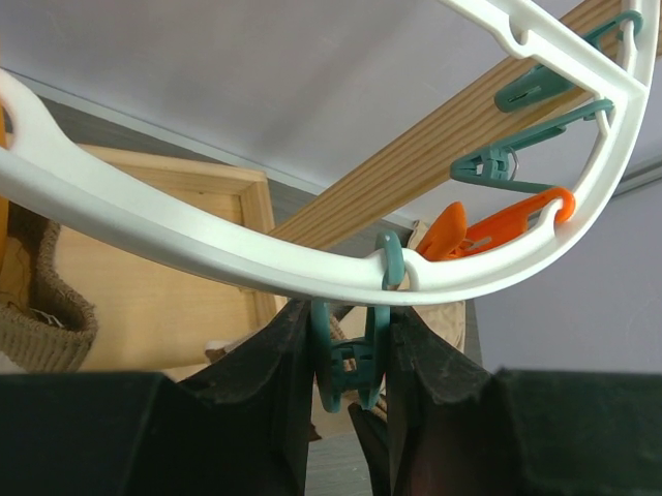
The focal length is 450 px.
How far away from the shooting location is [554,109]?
0.242 meters

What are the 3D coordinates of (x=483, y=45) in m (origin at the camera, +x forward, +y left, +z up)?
(0.460, -0.161, 0.212)

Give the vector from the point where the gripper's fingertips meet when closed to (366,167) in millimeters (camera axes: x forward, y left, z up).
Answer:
(216, -24, 84)

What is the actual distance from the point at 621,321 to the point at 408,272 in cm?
67.5

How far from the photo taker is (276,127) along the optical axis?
0.579 m

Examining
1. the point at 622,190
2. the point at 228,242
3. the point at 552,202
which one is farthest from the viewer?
the point at 622,190

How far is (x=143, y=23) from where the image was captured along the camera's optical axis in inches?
17.18

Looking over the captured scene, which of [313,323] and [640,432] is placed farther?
[313,323]

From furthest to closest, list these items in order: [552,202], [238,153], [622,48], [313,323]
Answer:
[238,153] > [622,48] > [552,202] > [313,323]

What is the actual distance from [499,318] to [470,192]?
245 mm

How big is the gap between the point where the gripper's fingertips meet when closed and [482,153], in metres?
0.105

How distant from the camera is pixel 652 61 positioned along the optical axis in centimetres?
19.1

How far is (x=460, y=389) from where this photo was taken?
2.79 inches

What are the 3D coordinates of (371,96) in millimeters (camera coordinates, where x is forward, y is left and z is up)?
(530, -50, 180)

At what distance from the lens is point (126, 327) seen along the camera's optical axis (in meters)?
0.451

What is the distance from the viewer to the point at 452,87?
513mm

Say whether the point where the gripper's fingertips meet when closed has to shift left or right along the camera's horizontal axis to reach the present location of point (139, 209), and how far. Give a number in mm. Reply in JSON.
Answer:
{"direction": "left", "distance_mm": 40}

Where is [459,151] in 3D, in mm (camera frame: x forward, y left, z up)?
(293, -86, 64)

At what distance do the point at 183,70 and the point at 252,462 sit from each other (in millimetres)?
506

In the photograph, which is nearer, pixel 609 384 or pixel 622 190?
pixel 609 384

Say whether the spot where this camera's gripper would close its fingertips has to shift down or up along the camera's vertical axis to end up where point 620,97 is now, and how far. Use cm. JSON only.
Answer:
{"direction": "up", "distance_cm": 8.3}

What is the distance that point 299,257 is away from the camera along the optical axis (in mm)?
99

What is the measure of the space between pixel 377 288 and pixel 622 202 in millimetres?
733

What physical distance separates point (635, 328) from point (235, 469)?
73.0 centimetres

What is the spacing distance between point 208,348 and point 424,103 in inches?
14.75

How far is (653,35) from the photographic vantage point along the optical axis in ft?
0.633
